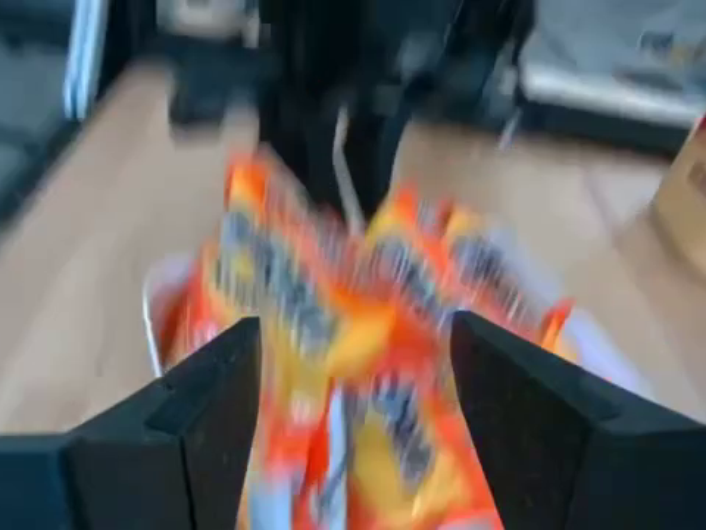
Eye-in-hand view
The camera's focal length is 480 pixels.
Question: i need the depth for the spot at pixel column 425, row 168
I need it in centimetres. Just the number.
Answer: 44.9

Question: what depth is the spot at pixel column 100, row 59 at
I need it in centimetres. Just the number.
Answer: 40.7

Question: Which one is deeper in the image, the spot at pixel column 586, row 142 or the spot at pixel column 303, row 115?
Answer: spot at pixel column 586, row 142

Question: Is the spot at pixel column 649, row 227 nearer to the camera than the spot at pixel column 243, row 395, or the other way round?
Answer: spot at pixel column 243, row 395

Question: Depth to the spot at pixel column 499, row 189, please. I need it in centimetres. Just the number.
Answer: 45.3

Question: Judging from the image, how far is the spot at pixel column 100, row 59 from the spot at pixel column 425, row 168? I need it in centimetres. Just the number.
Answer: 30.8

